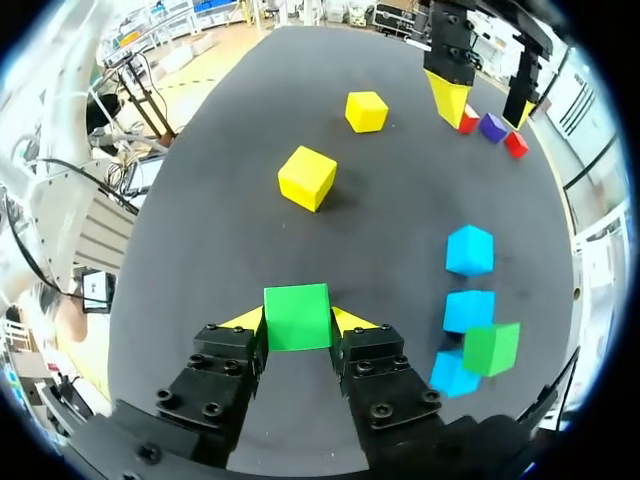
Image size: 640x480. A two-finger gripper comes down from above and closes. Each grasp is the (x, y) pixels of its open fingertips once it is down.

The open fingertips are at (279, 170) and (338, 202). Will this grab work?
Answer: Yes

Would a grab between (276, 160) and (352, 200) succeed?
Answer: Yes

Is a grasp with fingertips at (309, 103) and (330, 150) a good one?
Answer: No

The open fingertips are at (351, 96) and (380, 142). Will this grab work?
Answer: Yes

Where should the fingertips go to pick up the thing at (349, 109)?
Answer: [[334, 119], [390, 116]]

